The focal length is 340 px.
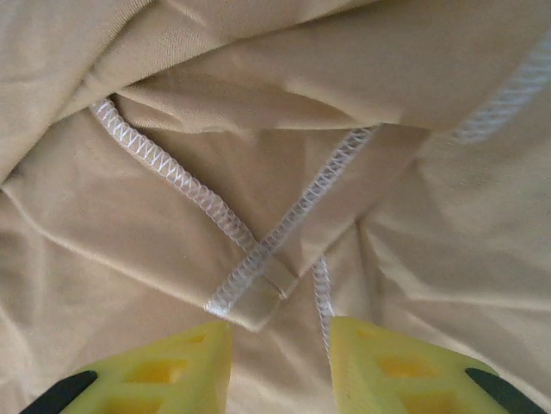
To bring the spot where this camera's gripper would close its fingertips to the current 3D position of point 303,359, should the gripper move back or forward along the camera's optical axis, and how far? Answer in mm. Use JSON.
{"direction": "forward", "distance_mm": 20}

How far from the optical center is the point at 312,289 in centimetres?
11.1

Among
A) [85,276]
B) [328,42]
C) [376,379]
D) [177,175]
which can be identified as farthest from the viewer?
[85,276]

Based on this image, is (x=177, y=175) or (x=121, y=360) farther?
(x=177, y=175)

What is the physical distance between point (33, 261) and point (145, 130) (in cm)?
7.7

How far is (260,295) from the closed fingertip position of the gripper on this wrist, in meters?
0.016

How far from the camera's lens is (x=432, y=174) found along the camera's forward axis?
0.091 m

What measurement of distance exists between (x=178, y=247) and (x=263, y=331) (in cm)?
4.1

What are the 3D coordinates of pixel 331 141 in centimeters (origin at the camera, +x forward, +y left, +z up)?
(9.7, -1.6, 1.9)

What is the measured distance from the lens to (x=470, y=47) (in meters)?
0.080

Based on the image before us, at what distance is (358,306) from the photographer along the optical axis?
110mm

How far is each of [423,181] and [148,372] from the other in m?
0.083

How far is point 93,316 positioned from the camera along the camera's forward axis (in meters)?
0.133

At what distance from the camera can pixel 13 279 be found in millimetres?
134

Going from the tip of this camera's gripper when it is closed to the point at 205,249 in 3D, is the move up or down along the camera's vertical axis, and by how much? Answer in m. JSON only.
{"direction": "up", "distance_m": 0.022}

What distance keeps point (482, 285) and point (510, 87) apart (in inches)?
2.15

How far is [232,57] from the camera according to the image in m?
0.089

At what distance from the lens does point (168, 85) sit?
0.097 m

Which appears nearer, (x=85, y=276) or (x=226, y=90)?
(x=226, y=90)

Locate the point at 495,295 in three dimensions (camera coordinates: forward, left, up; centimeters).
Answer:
(9.7, -6.4, -2.6)

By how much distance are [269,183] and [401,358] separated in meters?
0.061

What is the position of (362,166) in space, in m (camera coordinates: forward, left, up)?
(0.096, -0.025, 0.012)

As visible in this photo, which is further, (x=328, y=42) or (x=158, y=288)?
(x=158, y=288)

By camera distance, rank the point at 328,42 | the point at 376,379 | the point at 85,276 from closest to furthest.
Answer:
the point at 376,379, the point at 328,42, the point at 85,276

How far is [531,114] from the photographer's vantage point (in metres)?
0.081

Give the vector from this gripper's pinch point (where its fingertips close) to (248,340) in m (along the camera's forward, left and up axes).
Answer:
(0.022, 0.011, -0.010)

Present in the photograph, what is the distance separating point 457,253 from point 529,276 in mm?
20
